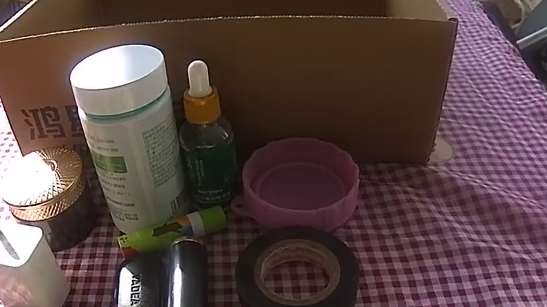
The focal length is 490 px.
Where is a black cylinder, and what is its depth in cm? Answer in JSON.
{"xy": [187, 304], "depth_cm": 22.5}
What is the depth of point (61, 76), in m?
0.275
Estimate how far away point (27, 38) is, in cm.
25.4
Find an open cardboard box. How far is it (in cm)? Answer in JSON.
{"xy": [226, 50], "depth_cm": 26.5}
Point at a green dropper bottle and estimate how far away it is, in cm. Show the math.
Pixel: (206, 141)
Opposite edges: (179, 138), (231, 130)
Apparent span = √((231 − 179)² + (138 − 130)²) = 53 px
Real span ≈ 2.9 cm
Depth = focal length × real span ÷ apparent span = 490 × 2.9 ÷ 53 = 26.8 cm
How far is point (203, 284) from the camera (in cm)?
23.7
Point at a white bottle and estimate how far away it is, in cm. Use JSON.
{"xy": [128, 135], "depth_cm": 23.0}
